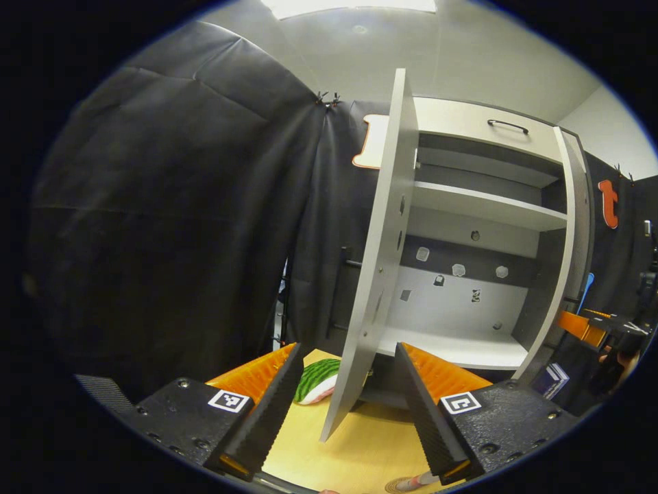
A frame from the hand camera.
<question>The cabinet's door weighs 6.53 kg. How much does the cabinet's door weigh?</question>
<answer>6.53 kg</answer>
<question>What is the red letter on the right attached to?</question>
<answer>the black covering</answer>
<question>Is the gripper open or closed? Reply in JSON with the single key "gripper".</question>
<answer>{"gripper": "open"}</answer>
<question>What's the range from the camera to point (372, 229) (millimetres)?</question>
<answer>229 millimetres.</answer>
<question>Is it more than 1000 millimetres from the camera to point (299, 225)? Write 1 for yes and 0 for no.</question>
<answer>0</answer>
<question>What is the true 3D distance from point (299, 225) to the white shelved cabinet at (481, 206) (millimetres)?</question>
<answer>631 millimetres.</answer>
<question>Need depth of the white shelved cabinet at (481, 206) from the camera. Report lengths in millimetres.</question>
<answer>463 millimetres.</answer>
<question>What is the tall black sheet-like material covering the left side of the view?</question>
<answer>a black curtain</answer>
